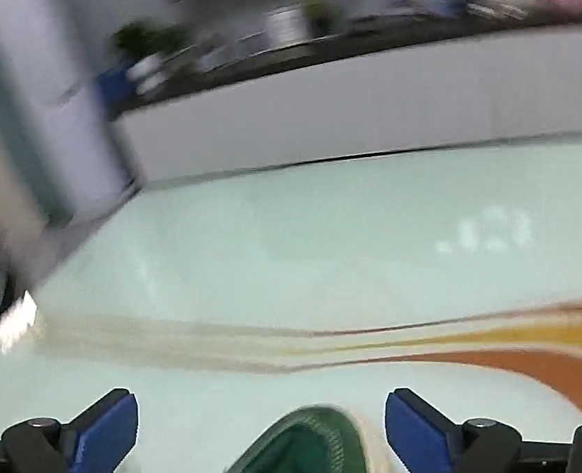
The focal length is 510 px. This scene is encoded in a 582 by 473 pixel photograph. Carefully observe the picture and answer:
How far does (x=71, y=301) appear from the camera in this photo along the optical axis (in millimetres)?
560

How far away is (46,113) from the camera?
2128 mm

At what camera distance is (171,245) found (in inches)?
23.92

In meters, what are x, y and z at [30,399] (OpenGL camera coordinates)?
(-0.240, -0.149, -0.420)

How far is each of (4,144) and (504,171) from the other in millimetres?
2296

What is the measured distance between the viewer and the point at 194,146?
83.22 inches

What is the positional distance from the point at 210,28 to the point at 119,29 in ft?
1.451

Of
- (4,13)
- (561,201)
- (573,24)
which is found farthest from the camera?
(4,13)

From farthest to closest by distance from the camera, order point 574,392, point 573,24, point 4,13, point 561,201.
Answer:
point 4,13, point 573,24, point 561,201, point 574,392

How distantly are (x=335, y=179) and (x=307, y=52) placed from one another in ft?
4.613

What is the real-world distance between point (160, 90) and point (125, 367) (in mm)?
1943

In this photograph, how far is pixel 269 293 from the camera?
465mm

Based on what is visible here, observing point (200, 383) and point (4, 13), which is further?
point (4, 13)

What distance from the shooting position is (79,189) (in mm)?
2282

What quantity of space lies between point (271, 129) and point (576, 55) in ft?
3.820

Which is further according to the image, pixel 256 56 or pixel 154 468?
pixel 256 56

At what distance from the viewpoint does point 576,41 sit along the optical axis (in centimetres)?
147.3

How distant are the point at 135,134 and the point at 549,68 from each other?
1.674 metres

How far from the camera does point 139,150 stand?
220.0 cm

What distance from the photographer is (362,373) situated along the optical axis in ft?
1.135

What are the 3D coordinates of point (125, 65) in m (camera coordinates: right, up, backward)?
(-0.770, 0.820, -2.283)

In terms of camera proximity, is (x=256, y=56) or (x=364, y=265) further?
(x=256, y=56)

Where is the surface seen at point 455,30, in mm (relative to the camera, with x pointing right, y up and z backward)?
(566, 711, -1624)
